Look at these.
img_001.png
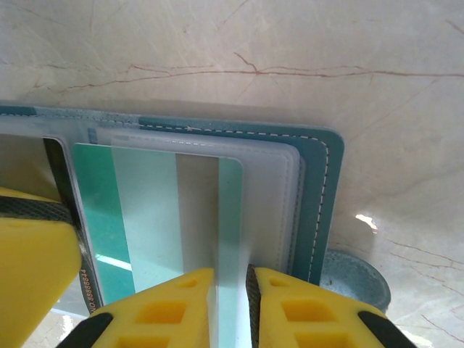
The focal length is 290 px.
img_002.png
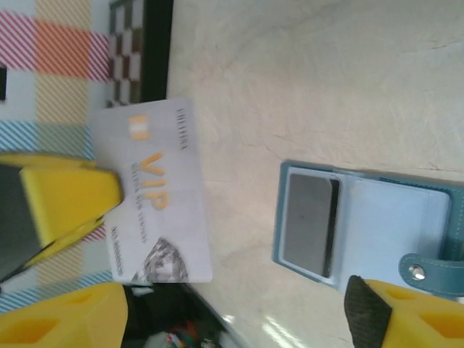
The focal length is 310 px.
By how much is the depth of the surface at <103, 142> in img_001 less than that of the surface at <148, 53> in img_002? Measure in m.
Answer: 0.390 m
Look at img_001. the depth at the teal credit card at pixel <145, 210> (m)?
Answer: ~0.091 m
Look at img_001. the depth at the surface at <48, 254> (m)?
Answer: ~0.075 m
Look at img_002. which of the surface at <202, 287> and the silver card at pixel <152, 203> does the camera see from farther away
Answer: the surface at <202, 287>
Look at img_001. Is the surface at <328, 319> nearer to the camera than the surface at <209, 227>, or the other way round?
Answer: the surface at <328, 319>
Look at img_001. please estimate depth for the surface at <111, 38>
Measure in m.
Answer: ~0.082 m
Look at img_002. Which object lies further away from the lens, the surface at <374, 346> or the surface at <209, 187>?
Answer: the surface at <209, 187>
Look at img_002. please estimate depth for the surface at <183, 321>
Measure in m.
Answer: ~0.459 m
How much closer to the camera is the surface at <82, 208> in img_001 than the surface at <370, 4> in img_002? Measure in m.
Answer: 0.141 m
